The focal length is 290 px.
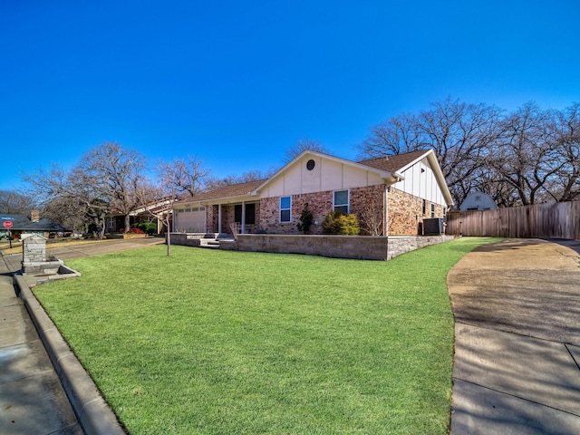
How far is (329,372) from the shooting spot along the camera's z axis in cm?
265

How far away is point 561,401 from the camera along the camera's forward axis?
2.35 metres

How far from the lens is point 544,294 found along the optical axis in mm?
4852

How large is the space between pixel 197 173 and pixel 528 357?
3656 cm

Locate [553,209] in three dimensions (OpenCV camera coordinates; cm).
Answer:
(1391, -41, 1525)

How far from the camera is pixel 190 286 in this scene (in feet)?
20.0

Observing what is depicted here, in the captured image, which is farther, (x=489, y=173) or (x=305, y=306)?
(x=489, y=173)

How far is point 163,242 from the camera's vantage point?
59.8 feet

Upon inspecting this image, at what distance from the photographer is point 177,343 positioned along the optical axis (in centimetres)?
330

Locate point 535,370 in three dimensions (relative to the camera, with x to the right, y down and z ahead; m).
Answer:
(2.38, 1.48, 2.80)

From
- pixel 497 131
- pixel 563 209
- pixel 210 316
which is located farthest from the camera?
pixel 497 131

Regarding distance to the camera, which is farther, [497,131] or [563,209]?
[497,131]

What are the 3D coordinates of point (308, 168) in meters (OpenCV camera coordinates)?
(1.01, -2.68, 15.66)

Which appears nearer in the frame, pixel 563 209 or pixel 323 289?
pixel 323 289

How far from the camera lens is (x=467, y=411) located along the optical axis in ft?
7.26

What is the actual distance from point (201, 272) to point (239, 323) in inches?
163

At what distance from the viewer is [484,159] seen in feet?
87.6

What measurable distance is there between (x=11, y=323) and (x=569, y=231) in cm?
1956

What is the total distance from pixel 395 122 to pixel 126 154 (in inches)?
1136

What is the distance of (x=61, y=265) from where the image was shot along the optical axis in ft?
31.7

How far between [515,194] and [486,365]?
114 feet

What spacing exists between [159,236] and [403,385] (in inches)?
1018

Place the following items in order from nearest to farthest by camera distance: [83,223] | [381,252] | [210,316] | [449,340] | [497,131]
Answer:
[449,340]
[210,316]
[381,252]
[497,131]
[83,223]
